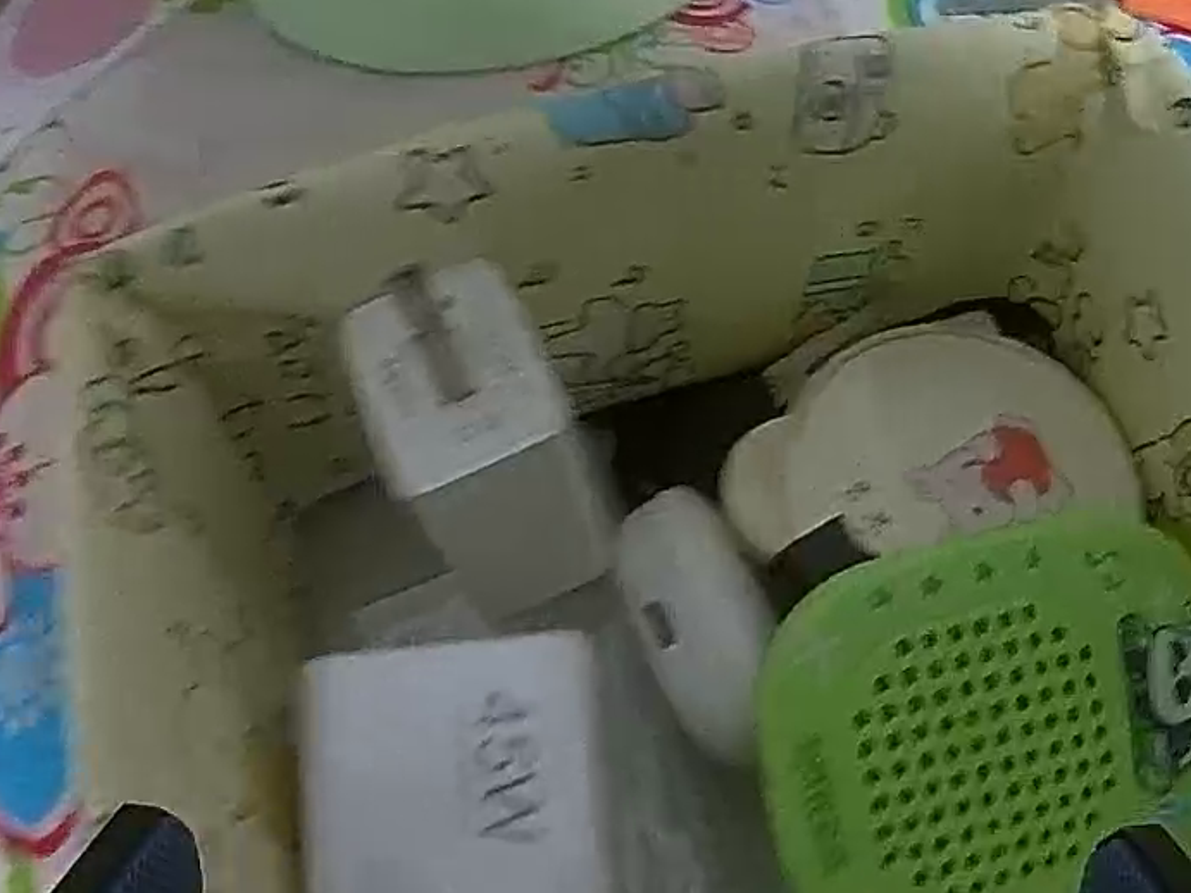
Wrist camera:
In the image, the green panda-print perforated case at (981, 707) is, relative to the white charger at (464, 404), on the right.
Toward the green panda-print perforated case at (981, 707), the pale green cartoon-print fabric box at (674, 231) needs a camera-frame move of 5.0cm to the right, 8.0cm down and 1.0cm back.
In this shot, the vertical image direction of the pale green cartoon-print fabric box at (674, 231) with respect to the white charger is up.
